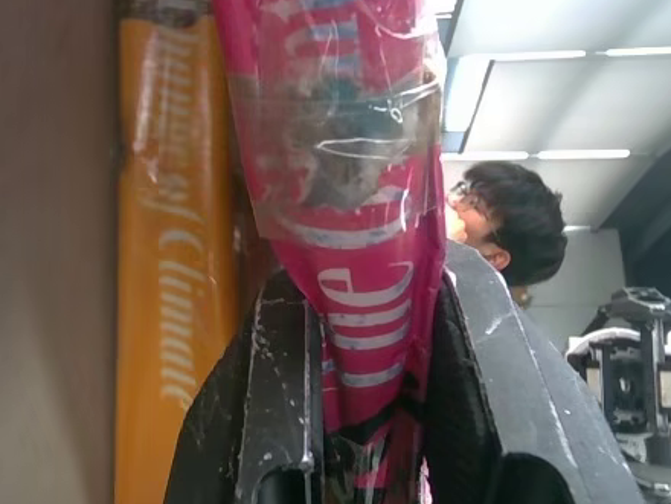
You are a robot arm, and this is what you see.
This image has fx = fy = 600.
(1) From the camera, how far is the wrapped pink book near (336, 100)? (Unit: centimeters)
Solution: 6.3 cm
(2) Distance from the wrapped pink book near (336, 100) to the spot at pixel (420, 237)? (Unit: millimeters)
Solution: 19 mm
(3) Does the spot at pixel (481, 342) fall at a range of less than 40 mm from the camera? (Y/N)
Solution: N
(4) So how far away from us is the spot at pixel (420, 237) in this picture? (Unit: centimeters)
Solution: 7.1 cm
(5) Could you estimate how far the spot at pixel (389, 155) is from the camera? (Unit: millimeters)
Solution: 65 mm
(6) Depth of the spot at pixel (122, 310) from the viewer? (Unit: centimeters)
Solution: 11.5 cm
